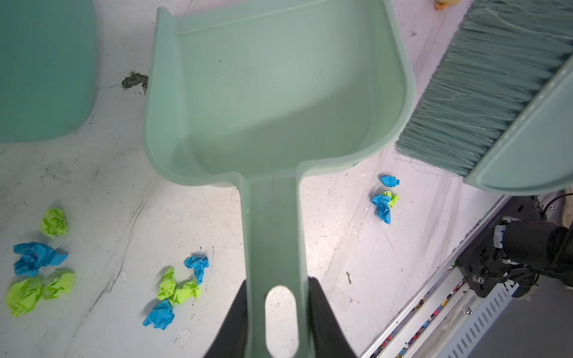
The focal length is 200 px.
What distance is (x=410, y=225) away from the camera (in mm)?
305

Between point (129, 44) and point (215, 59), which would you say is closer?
point (215, 59)

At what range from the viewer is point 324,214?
27.6 centimetres

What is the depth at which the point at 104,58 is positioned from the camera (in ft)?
0.745

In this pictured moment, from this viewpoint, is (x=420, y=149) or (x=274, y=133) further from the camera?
(x=420, y=149)

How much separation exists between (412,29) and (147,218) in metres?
0.462

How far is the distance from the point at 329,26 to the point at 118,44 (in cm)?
24.4

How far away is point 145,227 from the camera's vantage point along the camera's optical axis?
0.228 m

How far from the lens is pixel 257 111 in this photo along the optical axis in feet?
0.443

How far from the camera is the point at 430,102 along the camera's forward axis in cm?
16.6

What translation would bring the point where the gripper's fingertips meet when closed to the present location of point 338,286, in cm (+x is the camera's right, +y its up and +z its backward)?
(7.9, -9.0, -18.0)

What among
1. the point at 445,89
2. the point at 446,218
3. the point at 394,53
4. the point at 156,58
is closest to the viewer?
the point at 394,53

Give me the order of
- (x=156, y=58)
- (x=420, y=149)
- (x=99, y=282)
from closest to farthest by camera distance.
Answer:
(x=156, y=58) < (x=420, y=149) < (x=99, y=282)

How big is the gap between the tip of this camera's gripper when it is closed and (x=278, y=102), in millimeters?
105

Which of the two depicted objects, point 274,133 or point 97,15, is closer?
point 274,133

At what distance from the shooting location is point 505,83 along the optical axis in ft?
0.454

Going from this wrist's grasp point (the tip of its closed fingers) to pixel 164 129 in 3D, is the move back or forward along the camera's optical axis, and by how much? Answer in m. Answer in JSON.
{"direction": "forward", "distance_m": 0.023}

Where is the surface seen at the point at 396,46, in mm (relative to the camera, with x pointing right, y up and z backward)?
(57, 60, -100)

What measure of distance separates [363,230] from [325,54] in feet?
0.756

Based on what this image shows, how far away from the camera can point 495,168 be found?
0.160 m

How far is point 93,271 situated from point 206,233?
0.118m

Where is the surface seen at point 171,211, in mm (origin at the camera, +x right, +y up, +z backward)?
(-128, -38, -234)

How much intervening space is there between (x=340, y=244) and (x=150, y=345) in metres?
0.248

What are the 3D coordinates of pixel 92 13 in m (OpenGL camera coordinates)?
(-0.203, 0.164, -0.216)

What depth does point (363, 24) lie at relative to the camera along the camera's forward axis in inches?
5.04

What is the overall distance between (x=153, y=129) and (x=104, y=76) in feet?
0.632

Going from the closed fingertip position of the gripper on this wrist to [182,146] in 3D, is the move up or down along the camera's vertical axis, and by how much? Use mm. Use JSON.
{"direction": "up", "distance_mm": 68}
